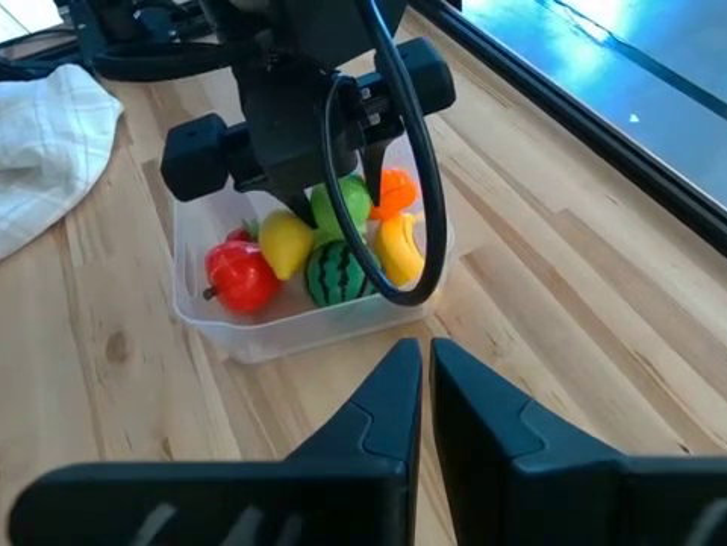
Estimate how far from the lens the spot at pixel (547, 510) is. approx. 4.7 centimeters
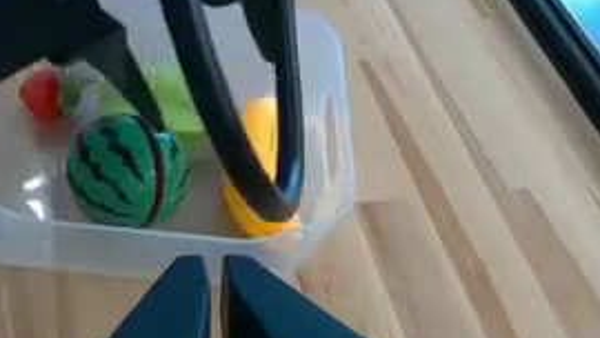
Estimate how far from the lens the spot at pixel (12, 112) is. approx. 42.9 centimeters
